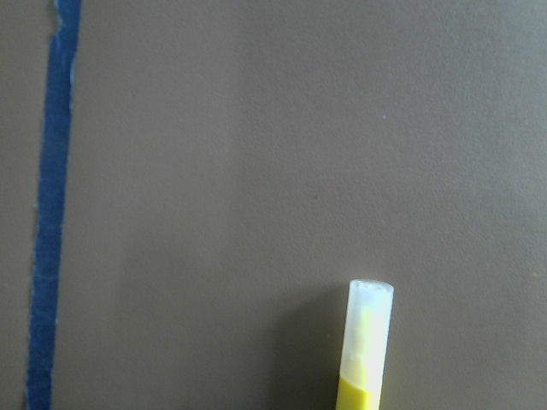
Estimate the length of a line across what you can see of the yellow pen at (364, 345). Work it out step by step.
Physical size: about 1.6 cm
Edge pixels: (343, 343), (386, 349)
Apparent size = sqrt((386 - 343)^2 + (349 - 343)^2) = 43 px
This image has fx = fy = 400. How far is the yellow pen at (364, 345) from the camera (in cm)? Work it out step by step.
Distance from the camera = focal length * physical size / apparent size = 400 * 1.6 / 43 = 14.9 cm
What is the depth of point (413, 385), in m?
0.153
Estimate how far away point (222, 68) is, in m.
0.141
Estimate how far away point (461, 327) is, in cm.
15.2
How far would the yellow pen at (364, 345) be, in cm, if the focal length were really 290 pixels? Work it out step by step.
Distance from the camera = focal length * physical size / apparent size = 290 * 1.6 / 43 = 10.8 cm
